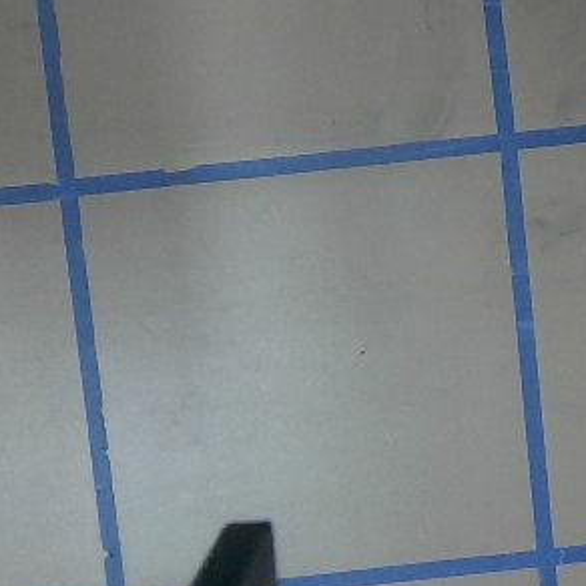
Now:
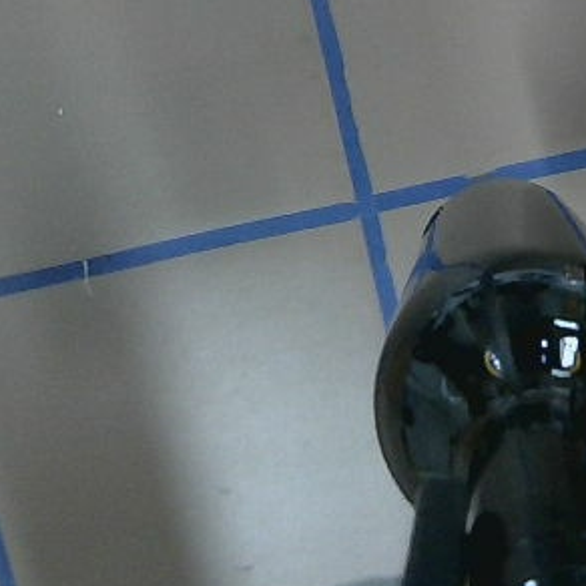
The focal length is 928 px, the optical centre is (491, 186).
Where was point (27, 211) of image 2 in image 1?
out of view
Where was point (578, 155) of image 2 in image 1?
[274, 162]
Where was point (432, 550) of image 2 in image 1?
on the gripper
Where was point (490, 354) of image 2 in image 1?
moved
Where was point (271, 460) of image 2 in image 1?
out of view
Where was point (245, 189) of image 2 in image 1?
out of view
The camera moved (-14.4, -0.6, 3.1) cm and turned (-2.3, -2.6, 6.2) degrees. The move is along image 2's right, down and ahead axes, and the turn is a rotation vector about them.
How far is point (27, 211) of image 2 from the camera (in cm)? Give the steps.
Same point in image 1: out of view, so can't triangulate
Depth by eye ≈ 48.8 cm
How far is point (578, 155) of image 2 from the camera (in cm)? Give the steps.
Same point in image 1: (274, 162)
Lens distortion: small
With the camera's turn undone = (274, 162) rotated by (2.3, 2.6, -6.2) degrees = (314, 146)
Parallax in x = 314 − 578 = -264 px
Pixels from centre = 314 − 491 = -177 px
Depth = (focal length × move right − pixels from centre × move ahead) / parallax = (928 × (-14.4) − (-177) × 3.1) / (-264) = (-13363.2 − (-548.7)) / (-264) = -12814.5 / (-264) = 48.5 cm
